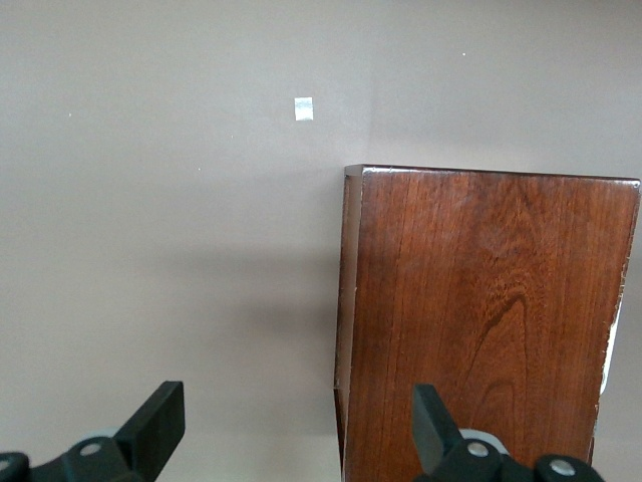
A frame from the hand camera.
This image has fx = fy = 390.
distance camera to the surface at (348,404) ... 380 millimeters
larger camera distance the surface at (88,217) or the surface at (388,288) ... the surface at (88,217)
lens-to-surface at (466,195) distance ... 346 millimeters
